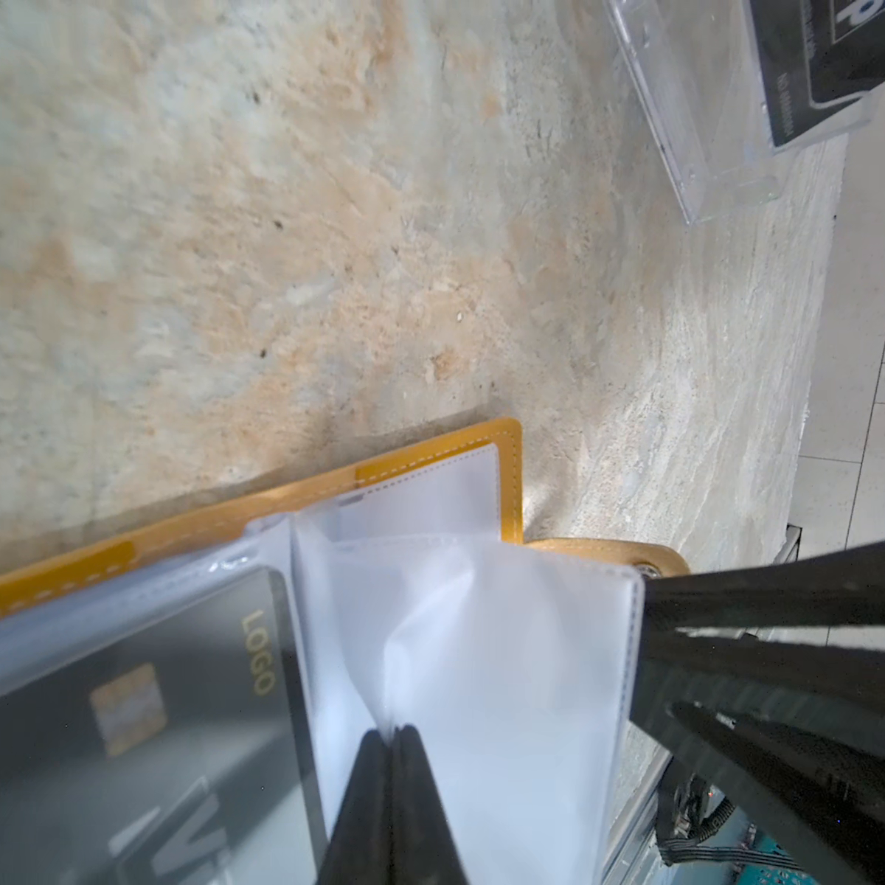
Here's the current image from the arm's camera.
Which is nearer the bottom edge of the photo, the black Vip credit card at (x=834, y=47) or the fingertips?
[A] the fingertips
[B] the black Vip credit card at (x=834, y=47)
A
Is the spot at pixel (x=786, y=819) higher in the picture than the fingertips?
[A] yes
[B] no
B
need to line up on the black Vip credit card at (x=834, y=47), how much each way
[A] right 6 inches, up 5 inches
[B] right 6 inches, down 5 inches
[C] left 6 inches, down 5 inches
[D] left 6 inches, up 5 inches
A
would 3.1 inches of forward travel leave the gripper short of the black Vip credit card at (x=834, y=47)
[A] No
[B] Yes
B
